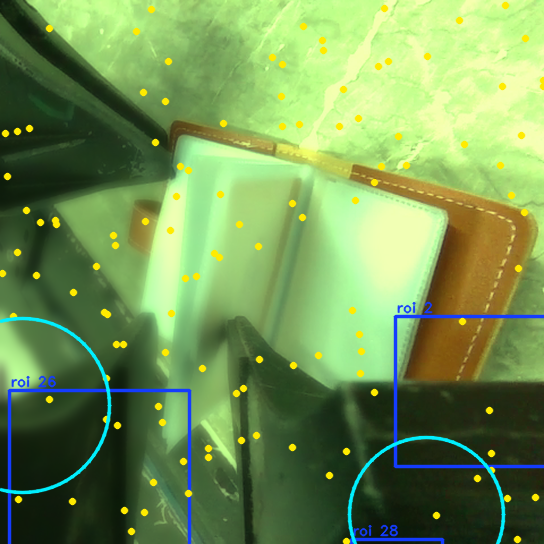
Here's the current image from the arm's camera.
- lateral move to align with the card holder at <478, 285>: right by 75 millimeters
